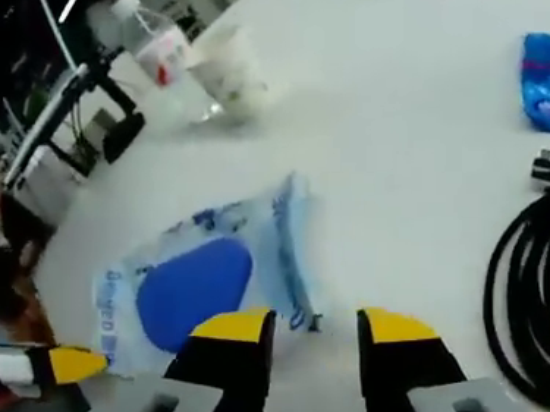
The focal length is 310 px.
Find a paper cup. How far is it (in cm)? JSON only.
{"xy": [226, 71], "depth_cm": 25.7}
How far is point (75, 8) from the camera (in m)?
3.52
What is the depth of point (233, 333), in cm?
8.0
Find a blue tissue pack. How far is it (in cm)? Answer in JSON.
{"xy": [232, 257], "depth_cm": 18.8}
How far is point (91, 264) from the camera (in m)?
0.29
